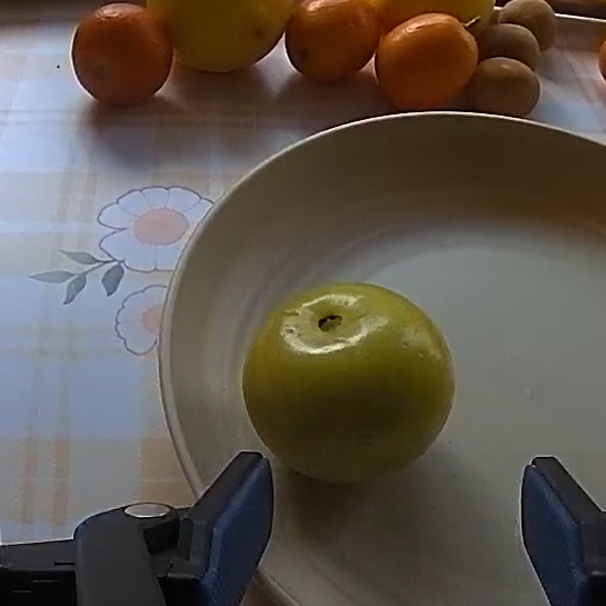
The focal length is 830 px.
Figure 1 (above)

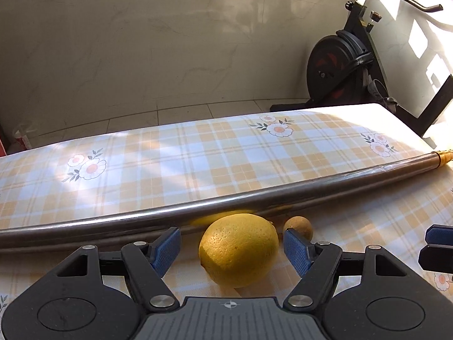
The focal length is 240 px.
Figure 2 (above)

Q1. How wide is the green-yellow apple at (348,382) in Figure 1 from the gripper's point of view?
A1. 5 centimetres.

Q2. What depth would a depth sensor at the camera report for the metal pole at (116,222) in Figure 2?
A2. 18 centimetres.

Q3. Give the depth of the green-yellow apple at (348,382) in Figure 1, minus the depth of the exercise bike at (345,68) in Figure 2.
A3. -75 centimetres.

